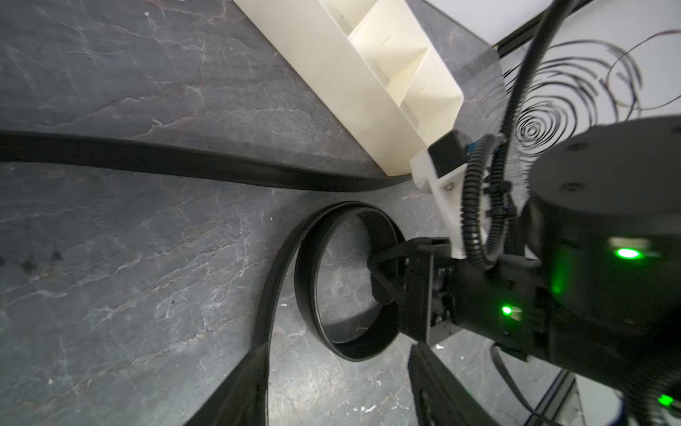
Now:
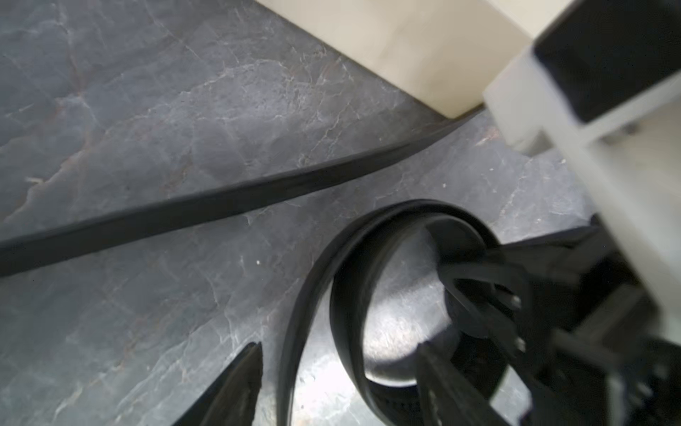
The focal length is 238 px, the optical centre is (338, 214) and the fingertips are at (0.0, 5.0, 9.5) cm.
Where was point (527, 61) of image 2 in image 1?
[422, 153]
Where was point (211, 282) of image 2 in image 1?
[241, 220]
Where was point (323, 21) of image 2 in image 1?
[337, 105]
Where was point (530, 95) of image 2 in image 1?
[422, 166]
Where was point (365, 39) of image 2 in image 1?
[357, 121]
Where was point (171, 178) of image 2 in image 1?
[235, 151]
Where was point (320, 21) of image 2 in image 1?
[336, 104]
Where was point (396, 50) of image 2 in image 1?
[370, 133]
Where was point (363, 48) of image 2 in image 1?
[353, 125]
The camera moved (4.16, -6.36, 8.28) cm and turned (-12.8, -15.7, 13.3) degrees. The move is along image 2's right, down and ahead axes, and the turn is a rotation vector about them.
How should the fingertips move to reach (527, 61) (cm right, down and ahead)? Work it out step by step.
Same point in image 1: (422, 153)
Lens distortion: small
With the camera's turn undone = (422, 153) rotated by (12.8, 15.7, -13.3) degrees = (491, 45)
Shift in x = 491 − 527 = -36 px
Pixels from centre = 491 − 338 = 153 px
Depth = (focal length × move right − pixels from centre × move ahead) / shift = (238 × 4.16 − 153 × 8.28) / (-36) = (990.08 − 1266.84) / (-36) = -276.76 / (-36) = 7.7 cm
Right of the camera ≈ 6.1 cm
Down from the camera ≈ -4.7 cm
From the fingertips = (right, down, depth) − fingertips = (6.1, -4.7, 7.7) − (0.0, 5.0, 9.5) = (6.1, -9.7, -1.8) cm
If I closed now, would that point be between the fingertips? no
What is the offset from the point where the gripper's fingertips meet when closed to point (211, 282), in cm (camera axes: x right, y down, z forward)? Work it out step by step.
Same point in image 1: (241, 220)
Lens distortion: small
With the camera's turn undone = (241, 220) rotated by (12.8, 15.7, -13.3) degrees = (308, 182)
Shift in y = 182 − 282 = -100 px
Pixels from centre = 182 − 214 = -32 px
Depth = (focal length × move down − pixels from centre × move ahead) / shift = (238 × (-6.36) − (-32) × 8.28) / (-100) = (-1513.68 − (-264.96)) / (-100) = -1248.72 / (-100) = 12.5 cm
Right of the camera ≈ -6.7 cm
Down from the camera ≈ 3.3 cm
From the fingertips = (right, down, depth) − fingertips = (-6.7, 3.3, 12.5) − (0.0, 5.0, 9.5) = (-6.7, -1.7, 3.0) cm
If I closed now, would that point be between the fingertips? no
